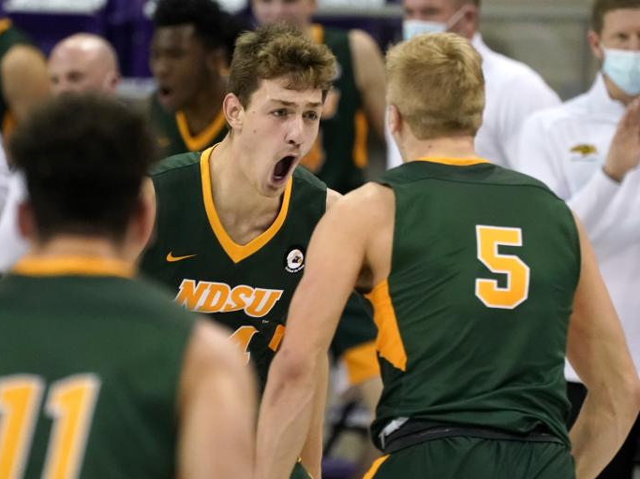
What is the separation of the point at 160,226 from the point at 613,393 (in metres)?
1.27

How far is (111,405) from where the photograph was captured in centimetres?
461

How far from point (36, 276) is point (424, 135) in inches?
101

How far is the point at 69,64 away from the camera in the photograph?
1434 cm

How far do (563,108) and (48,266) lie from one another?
650 cm

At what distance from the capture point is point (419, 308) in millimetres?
6911

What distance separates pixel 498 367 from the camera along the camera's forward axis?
6.85 meters

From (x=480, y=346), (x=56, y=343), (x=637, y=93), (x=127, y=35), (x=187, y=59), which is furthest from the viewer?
(x=127, y=35)

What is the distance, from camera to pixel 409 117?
7255 millimetres

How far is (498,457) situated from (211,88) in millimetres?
6168

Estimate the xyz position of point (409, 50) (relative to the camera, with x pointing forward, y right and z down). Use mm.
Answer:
(7270, 205, -437)

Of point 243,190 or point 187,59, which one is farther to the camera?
point 187,59

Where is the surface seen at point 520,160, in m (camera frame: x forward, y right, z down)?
(11.36, 0.72, -0.29)

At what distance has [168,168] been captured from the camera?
8.16 m

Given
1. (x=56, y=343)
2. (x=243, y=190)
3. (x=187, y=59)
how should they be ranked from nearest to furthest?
(x=56, y=343) → (x=243, y=190) → (x=187, y=59)

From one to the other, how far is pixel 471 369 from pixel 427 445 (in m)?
0.21

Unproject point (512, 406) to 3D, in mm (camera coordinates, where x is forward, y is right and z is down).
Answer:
(6869, 418, 364)

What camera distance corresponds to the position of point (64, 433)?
4593 mm

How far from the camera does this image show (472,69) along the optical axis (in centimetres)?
724

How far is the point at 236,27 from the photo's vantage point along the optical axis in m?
13.2

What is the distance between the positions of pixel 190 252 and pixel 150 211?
3005 millimetres

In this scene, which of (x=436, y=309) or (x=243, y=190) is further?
(x=243, y=190)

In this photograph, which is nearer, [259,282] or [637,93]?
[259,282]
